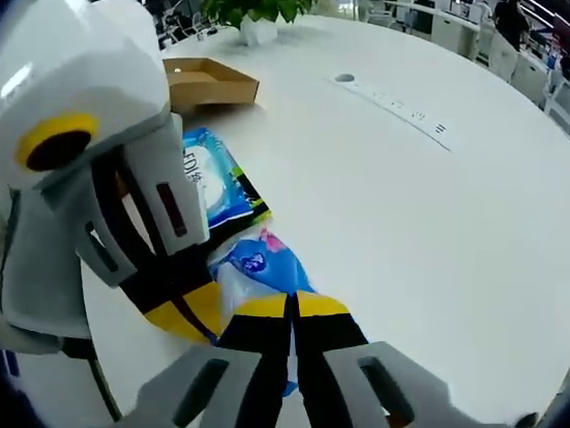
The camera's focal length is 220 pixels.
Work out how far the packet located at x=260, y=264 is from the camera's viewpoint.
The depth is 0.152 m.
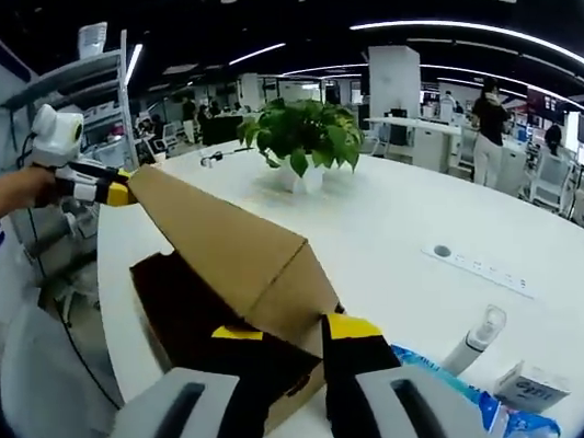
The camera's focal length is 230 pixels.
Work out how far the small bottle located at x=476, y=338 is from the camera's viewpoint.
The depth is 0.151 m.
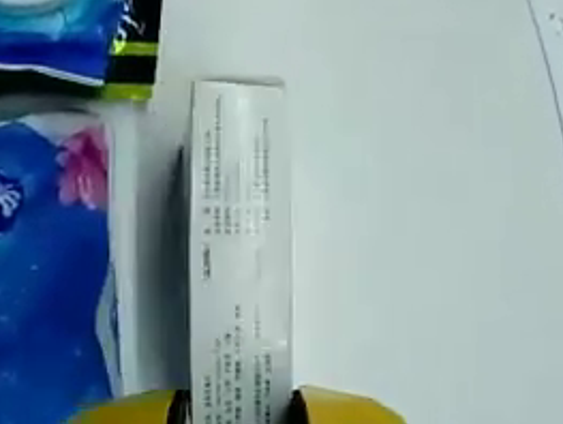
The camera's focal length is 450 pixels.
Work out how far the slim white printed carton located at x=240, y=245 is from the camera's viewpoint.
The depth is 0.117 m.
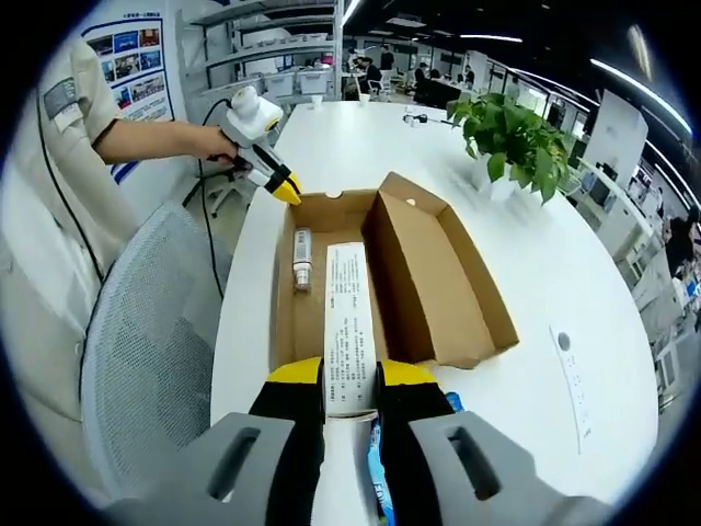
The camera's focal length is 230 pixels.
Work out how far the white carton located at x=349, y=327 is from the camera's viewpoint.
The depth is 0.118 m.
